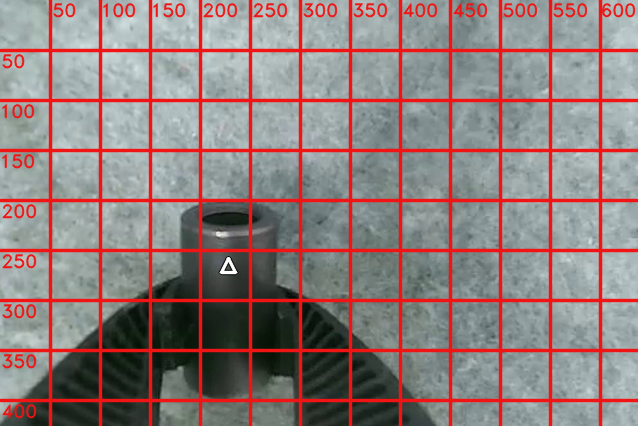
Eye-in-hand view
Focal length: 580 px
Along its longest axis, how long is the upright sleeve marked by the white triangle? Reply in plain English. 3.9 cm end to end.
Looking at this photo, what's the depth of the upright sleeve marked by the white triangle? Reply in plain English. I'd say 10.9 cm.
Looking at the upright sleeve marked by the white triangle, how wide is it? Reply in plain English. Around 1.9 cm across.
